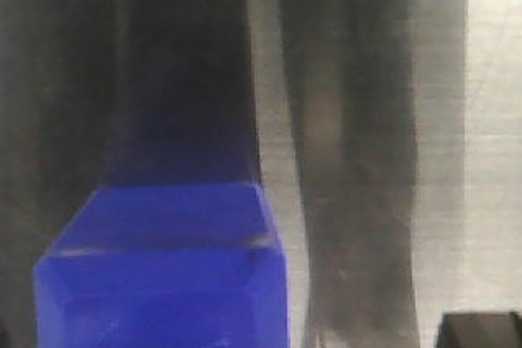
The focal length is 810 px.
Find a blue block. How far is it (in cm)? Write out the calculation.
Position in the image: (161, 289)
Opposite edges: (40, 344), (286, 330)
Apparent size = √((286 − 40)² + (344 − 330)²) = 246 px
Physical size ≈ 4.4 cm
Depth = focal length × physical size ÷ apparent size = 810 × 4.4 ÷ 246 = 14.5 cm
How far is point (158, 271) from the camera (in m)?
0.145
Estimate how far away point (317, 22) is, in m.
0.212
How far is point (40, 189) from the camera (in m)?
0.215
